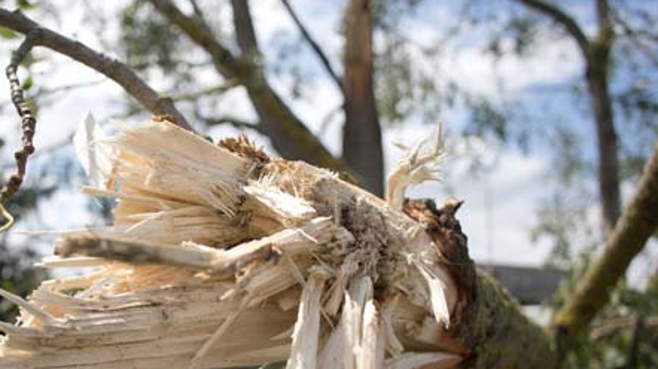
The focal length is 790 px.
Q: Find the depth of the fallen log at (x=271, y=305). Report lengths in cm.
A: About 66.9 cm
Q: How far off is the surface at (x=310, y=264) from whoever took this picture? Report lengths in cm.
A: About 65.6 cm
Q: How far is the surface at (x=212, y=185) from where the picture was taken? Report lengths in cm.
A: About 68.7 cm
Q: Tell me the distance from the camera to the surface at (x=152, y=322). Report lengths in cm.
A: About 61.1 cm
